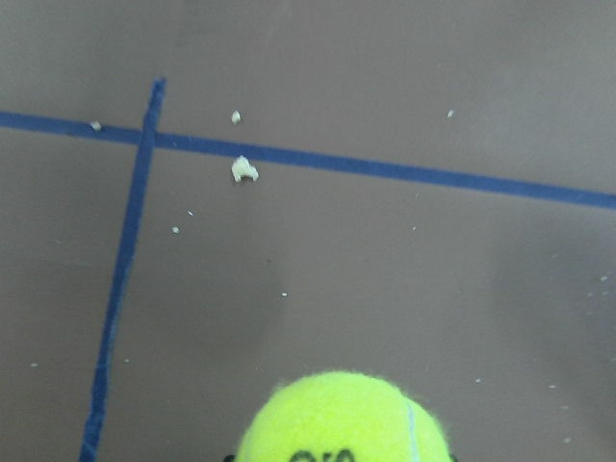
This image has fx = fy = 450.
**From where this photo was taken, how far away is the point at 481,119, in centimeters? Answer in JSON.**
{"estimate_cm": 29}

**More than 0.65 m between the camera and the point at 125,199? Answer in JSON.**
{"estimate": false}

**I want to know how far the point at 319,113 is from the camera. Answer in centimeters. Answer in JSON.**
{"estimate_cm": 29}

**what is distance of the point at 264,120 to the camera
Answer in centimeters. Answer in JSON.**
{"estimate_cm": 28}

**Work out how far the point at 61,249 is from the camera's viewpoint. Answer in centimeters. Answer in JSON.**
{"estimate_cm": 27}

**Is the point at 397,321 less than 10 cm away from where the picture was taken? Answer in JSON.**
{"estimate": false}

